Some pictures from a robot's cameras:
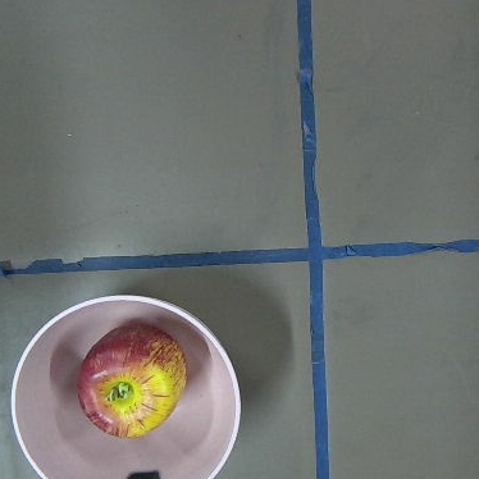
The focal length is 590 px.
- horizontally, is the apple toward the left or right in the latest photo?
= left
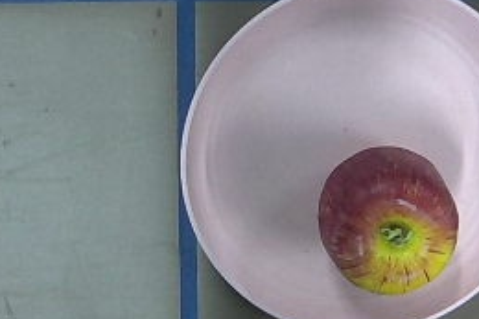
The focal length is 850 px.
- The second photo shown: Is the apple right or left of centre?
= right
